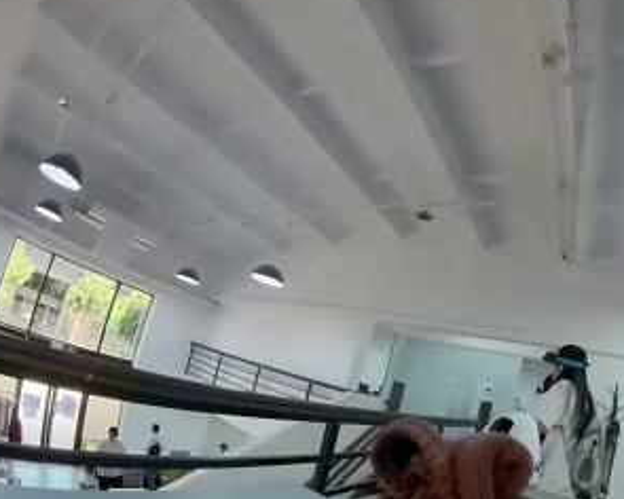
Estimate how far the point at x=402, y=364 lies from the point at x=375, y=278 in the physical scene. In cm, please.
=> The point at x=375, y=278 and the point at x=402, y=364 are 180 cm apart.
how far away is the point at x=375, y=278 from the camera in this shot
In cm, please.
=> The camera is separated from the point at x=375, y=278 by 530 cm.
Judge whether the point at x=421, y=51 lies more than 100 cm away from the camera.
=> yes
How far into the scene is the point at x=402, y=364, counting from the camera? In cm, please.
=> The estimated depth of the point at x=402, y=364 from the camera is 556 cm.
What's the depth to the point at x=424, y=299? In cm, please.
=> The point at x=424, y=299 lies at roughly 454 cm from the camera.
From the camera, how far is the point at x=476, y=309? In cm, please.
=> The z-distance from the camera to the point at x=476, y=309 is 392 cm.
